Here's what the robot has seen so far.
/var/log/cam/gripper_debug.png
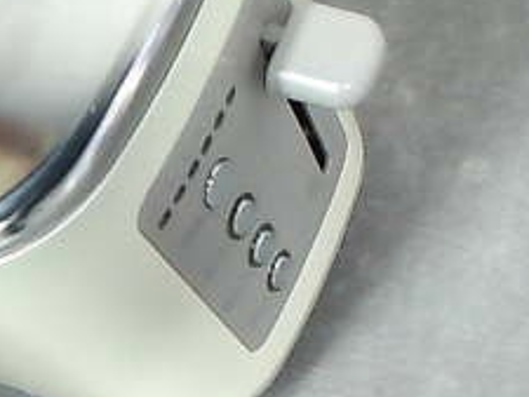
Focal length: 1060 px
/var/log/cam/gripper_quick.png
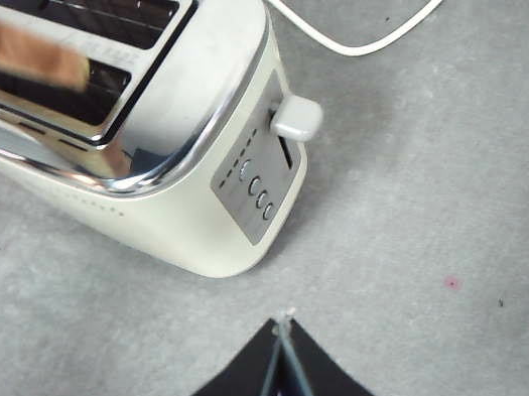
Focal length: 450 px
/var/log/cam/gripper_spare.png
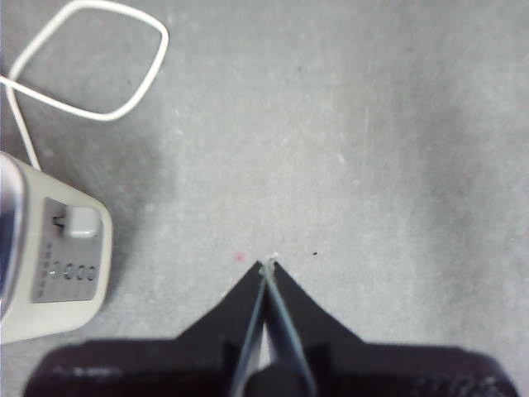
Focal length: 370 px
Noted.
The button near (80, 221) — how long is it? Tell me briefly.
3.7 cm or so.
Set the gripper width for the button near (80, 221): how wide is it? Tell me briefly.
Around 2.6 cm, I'd say.
